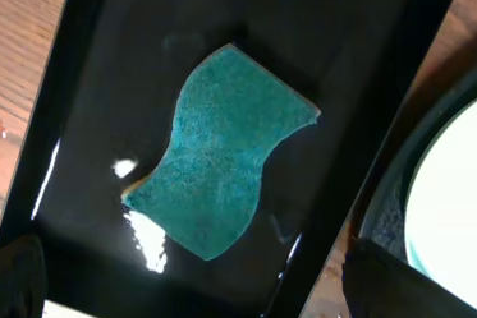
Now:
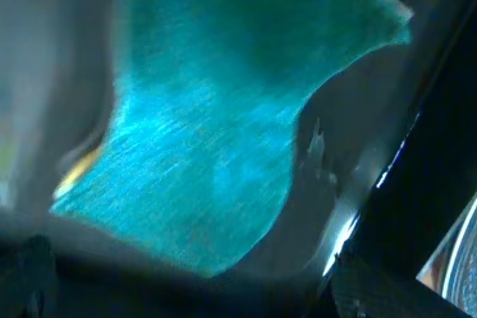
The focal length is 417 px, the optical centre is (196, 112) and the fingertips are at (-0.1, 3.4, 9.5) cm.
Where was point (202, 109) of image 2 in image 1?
[214, 150]
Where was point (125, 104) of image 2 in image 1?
[175, 144]
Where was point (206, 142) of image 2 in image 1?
[213, 170]
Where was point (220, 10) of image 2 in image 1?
[229, 100]
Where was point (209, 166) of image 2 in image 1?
[213, 185]
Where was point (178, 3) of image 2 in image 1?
[208, 94]
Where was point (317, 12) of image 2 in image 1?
[275, 106]
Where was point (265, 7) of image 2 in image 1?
[250, 101]
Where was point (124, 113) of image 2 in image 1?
[173, 149]
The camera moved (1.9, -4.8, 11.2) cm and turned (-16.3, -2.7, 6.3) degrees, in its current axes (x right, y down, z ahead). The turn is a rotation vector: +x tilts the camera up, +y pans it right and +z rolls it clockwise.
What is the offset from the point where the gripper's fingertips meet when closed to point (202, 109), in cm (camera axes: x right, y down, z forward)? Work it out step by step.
Match in image 1: (214, 150)
Lens distortion: small
With the camera's turn undone = (214, 150) rotated by (16.3, 2.7, -6.3) degrees = (232, 27)
Parallax in y = 27 - 109 = -82 px
Pixels from centre = 27 - 112 = -85 px
Depth = (focal length * move down - pixels from centre * move ahead) / parallax = (417 * (-4.8) - (-85) * 11.2) / (-82) = (-2001.6 - (-952)) / (-82) = -1049.6 / (-82) = 12.8 cm
Right of the camera = (x - centre x) * depth / focal length = (202 - 196) * 12.8 / 417 = 0.2 cm
Down from the camera = (y - centre y) * depth / focal length = (109 - 112) * 12.8 / 417 = -0.1 cm
Offset = (right, down, depth) - fingertips = (0.2, -0.1, 12.8) - (-0.1, 3.4, 9.5) = (0.3, -3.5, 3.3) cm
If I closed now, would that point be between the fingertips? no
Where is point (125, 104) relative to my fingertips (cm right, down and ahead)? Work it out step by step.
Match in image 1: (175, 144)
Lens distortion: small
With the camera's turn undone = (175, 144) rotated by (16.3, 2.7, -6.3) degrees = (192, 25)
Parallax in y = 25 - 104 = -79 px
Pixels from centre = 25 - 112 = -87 px
Depth = (focal length * move down - pixels from centre * move ahead) / parallax = (417 * (-4.8) - (-87) * 11.2) / (-79) = (-2001.6 - (-974.4)) / (-79) = -1027.2 / (-79) = 13.0 cm
Right of the camera = (x - centre x) * depth / focal length = (125 - 196) * 13.0 / 417 = -2.2 cm
Down from the camera = (y - centre y) * depth / focal length = (104 - 112) * 13.0 / 417 = -0.2 cm
Offset = (right, down, depth) - fingertips = (-2.2, -0.2, 13.0) - (-0.1, 3.4, 9.5) = (-2.1, -3.6, 3.5) cm
If I closed now, would that point be between the fingertips? no
